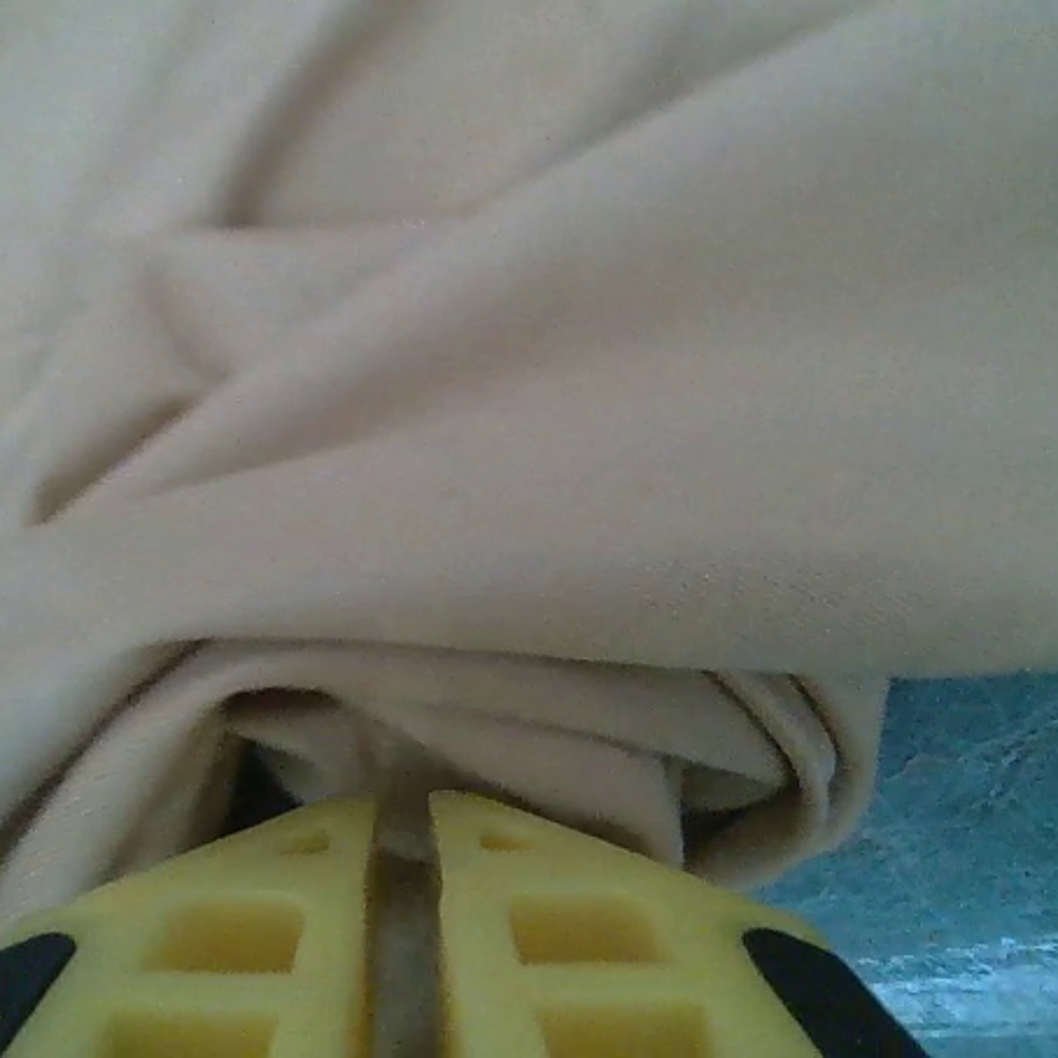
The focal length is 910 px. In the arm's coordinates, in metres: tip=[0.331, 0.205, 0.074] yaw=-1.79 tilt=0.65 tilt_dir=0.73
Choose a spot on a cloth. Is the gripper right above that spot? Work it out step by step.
Cloth: at (611, 348)
Spot straight below the gripper: (404, 833)
Gap right in the image ≈ 0.010 m
Gap up in the image ≈ 0.050 m
Image right, in the arm's axes = (cos(yaw), sin(yaw)) = (cos(-1.79), sin(-1.79)) = (-0.217, -0.976)
Image up, in the arm's axes = (-sin(yaw), cos(yaw)) = (0.976, -0.217)
Move = gap right · image right + gap up · image up = 0.010 · (-0.217, -0.976) + 0.050 · (0.976, -0.217) = (0.047, -0.021) m
Goal = tip + move = (0.331, 0.205) + (0.047, -0.021) = (0.378, 0.184) m
Length of the move = √(0.047² + (-0.021)²) = 0.051 m
Lined up (within 0.02 m)? 0.051 ≥ 0.02, so no
